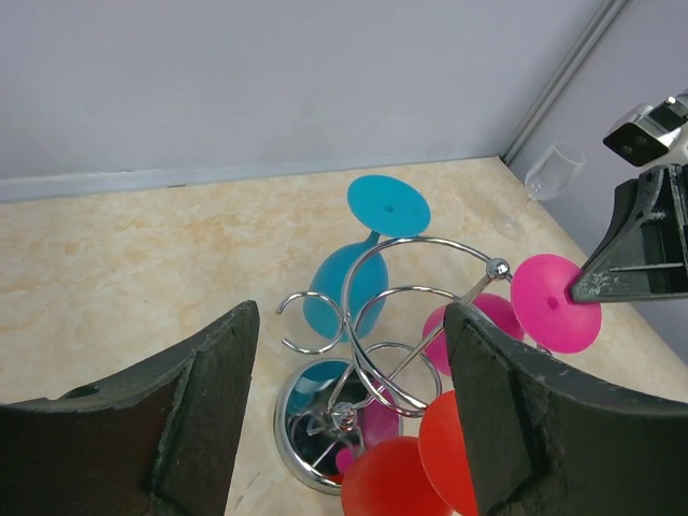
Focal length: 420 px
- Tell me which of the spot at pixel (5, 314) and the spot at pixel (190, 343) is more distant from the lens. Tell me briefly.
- The spot at pixel (5, 314) is the more distant one.
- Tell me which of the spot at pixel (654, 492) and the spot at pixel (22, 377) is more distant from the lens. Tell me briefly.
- The spot at pixel (22, 377) is the more distant one.
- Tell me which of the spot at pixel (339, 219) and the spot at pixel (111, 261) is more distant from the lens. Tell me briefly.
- The spot at pixel (339, 219) is the more distant one.
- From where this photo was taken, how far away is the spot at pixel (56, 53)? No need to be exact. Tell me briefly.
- I'd say 451 millimetres.
